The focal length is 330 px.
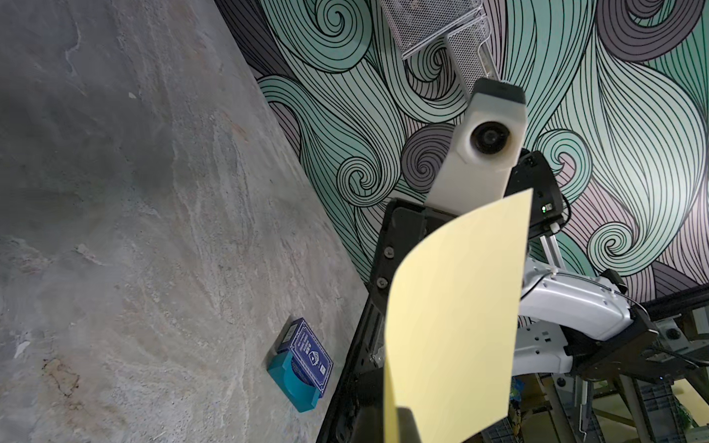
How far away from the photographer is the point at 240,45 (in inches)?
29.28

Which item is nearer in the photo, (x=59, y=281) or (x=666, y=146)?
(x=59, y=281)

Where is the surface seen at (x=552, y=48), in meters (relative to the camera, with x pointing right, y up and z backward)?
(0.374, 0.305, -0.607)

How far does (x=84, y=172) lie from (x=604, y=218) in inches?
33.67

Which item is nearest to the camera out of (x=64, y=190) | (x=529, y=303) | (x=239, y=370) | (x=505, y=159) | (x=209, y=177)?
(x=505, y=159)

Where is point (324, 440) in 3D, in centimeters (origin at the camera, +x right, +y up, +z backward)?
(-3.9, -28.3, -45.3)

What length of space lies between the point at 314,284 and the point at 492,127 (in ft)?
1.47

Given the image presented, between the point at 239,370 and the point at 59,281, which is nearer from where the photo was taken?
the point at 59,281

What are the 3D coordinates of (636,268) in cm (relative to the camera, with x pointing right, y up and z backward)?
(63.0, -9.8, -68.2)

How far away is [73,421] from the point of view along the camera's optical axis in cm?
24.8

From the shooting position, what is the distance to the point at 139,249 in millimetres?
343

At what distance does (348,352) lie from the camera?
1.976 feet

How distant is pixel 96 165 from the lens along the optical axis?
0.34 m

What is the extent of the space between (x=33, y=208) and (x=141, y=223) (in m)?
0.08

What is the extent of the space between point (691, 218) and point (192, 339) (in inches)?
35.94

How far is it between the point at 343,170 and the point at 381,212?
0.12 meters

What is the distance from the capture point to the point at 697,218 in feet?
2.05

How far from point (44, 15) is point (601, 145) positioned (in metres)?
0.84

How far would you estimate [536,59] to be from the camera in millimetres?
620

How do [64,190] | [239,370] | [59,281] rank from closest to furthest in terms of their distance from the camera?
[59,281]
[64,190]
[239,370]

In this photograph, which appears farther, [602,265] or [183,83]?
[602,265]

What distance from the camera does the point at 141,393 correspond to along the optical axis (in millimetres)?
291

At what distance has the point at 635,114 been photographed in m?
0.60
